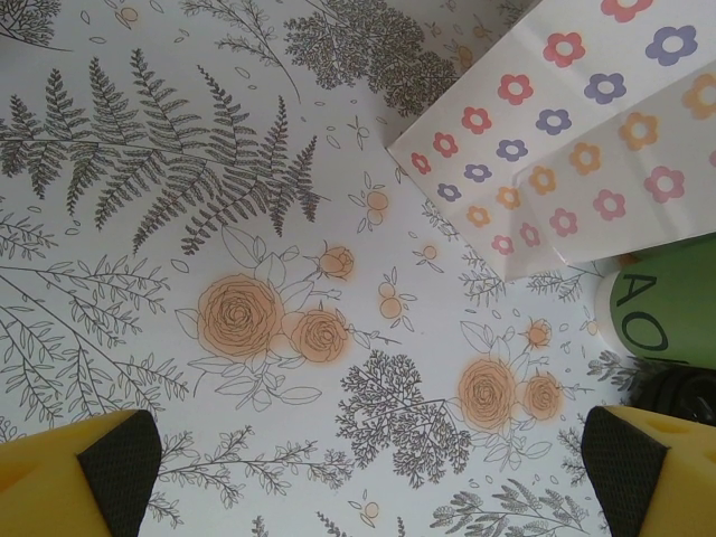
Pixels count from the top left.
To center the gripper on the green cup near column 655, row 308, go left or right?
That's right.
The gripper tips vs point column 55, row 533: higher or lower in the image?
In the image, the gripper tips appear higher than point column 55, row 533.
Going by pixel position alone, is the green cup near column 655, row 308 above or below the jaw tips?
In the shot, the green cup near column 655, row 308 is above the jaw tips.
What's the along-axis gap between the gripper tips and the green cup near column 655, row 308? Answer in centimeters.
Approximately 15.1 cm.
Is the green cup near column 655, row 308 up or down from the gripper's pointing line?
Go down.
